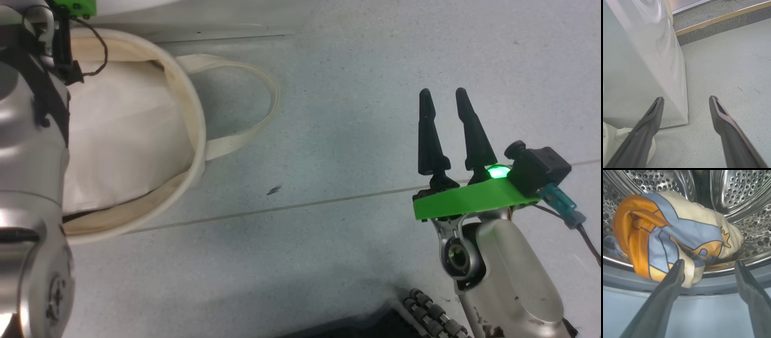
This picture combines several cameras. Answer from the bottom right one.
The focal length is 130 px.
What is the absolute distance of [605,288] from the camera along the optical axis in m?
0.154

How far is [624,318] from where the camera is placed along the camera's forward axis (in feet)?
0.446

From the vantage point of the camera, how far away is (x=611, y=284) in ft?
0.527

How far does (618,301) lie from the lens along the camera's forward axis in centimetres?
14.7
